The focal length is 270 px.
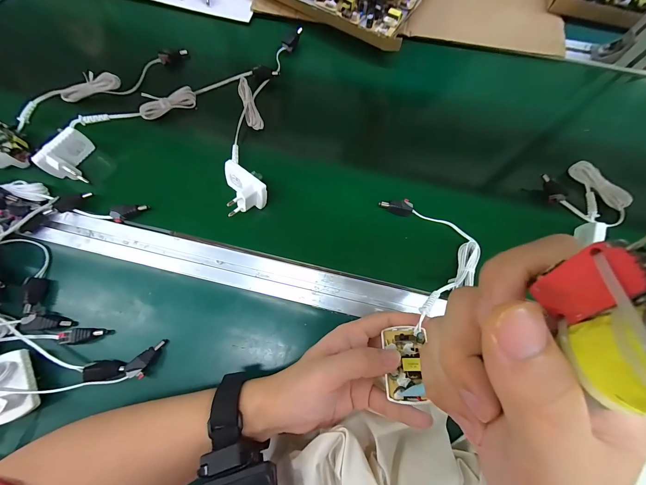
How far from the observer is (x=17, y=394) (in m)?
0.249

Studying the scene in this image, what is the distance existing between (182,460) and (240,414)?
6.4cm

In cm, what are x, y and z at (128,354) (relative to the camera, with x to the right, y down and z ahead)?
(-20.7, 11.9, 29.0)

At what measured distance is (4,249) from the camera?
0.305 metres

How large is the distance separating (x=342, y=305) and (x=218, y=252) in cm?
15.9

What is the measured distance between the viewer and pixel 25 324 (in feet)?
0.906

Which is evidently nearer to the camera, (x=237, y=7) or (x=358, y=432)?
(x=358, y=432)

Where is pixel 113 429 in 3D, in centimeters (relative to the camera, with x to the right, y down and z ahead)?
(-16.9, 15.1, 22.0)

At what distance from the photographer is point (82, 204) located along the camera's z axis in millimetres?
326

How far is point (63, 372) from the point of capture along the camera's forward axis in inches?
11.07

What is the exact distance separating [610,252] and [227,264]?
31.4 cm

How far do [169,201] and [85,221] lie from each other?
0.097m

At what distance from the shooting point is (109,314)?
295 mm

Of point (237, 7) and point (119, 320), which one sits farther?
point (237, 7)

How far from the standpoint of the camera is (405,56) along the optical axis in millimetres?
884

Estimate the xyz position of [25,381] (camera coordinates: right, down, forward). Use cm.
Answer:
(-28.3, 13.2, 26.0)

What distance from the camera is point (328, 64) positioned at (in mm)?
882

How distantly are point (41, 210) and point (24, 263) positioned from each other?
0.202 ft

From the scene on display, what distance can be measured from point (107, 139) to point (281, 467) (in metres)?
0.441

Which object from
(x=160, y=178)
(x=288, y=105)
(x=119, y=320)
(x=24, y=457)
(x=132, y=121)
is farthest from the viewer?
(x=288, y=105)

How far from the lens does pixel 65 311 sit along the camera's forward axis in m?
0.300

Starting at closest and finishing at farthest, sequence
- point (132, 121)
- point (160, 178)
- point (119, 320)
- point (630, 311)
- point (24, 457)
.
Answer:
point (630, 311), point (24, 457), point (119, 320), point (132, 121), point (160, 178)

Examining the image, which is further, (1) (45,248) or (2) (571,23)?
(2) (571,23)
